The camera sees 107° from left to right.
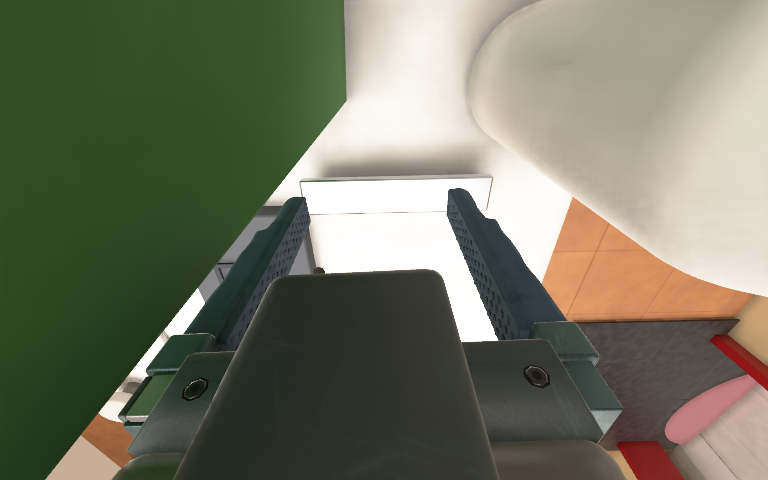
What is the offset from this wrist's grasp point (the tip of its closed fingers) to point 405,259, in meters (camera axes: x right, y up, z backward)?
(0.026, -0.041, -0.134)

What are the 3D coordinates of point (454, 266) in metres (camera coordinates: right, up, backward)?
(0.076, -0.028, -0.307)

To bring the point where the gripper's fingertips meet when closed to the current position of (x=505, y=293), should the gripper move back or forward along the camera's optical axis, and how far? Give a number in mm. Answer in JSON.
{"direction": "back", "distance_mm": 78}

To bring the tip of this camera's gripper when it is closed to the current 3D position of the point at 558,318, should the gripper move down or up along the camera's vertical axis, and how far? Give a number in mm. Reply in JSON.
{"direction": "down", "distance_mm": 42}

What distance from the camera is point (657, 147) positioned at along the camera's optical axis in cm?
6.7

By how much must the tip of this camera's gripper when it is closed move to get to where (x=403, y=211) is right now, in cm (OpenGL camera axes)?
(2.0, 0.3, -6.6)

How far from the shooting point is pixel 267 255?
115 millimetres

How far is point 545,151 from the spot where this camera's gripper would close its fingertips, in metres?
0.087

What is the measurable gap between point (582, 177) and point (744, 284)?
0.156ft

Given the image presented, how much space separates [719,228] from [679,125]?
24 mm

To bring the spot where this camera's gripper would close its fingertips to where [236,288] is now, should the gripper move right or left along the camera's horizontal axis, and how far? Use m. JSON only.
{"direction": "left", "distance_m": 0.046}

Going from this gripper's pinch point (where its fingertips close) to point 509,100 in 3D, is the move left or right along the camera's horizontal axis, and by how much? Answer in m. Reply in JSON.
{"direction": "right", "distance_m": 0.067}

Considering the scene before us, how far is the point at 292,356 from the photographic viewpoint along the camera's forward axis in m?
0.037

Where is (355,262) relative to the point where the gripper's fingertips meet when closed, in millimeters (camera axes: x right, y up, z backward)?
(-26, -44, -136)

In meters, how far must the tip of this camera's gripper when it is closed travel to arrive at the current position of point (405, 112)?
0.101

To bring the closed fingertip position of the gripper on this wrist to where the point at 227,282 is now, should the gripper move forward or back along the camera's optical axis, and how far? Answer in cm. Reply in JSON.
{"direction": "back", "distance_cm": 6.6}

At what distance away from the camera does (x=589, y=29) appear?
0.317 ft

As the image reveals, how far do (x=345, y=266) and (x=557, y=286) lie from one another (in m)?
1.503

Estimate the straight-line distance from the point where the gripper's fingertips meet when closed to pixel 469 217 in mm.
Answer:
57

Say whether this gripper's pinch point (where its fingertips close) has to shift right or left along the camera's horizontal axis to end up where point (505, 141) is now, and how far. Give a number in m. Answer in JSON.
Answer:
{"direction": "right", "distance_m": 0.077}
